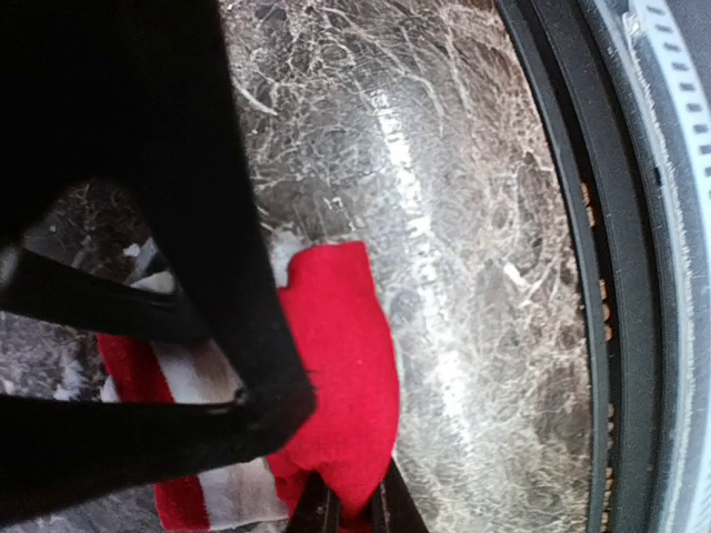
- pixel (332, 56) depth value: 103 millimetres
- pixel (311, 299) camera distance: 71 millimetres
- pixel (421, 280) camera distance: 107 millimetres
